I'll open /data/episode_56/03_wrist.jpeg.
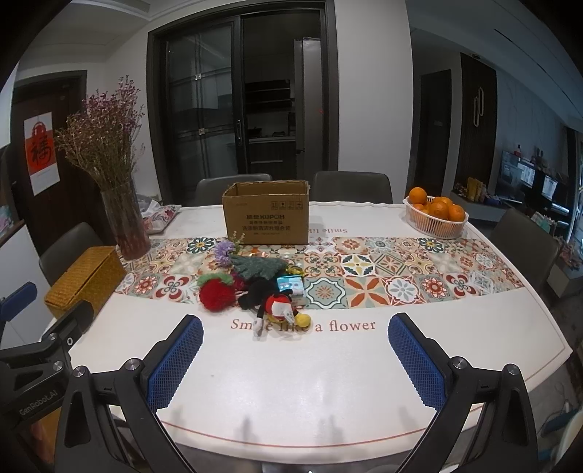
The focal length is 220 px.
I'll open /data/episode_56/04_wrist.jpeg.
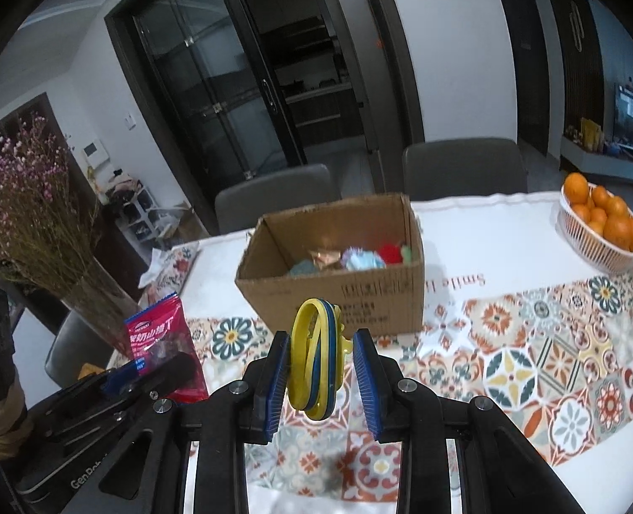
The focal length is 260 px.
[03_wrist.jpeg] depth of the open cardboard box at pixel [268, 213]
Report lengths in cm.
59 centimeters
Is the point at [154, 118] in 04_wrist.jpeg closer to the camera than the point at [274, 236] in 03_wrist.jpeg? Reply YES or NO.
NO
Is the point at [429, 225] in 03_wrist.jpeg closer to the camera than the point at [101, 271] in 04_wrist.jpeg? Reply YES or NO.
NO
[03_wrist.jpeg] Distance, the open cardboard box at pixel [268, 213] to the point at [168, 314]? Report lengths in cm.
36 centimeters
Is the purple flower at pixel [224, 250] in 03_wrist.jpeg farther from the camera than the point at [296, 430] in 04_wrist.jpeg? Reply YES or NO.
YES
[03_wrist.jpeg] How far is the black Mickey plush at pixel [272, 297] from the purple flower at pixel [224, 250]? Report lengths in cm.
22 centimeters
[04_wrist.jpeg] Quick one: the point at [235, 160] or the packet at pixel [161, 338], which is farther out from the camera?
The point at [235, 160]
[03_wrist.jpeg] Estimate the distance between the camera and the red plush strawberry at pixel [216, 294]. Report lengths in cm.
42 centimeters
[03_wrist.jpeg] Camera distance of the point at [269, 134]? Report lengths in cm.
351 centimeters
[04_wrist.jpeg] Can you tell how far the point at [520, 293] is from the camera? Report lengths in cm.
33 centimeters
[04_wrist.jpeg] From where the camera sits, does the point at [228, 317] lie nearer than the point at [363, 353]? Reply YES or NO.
NO
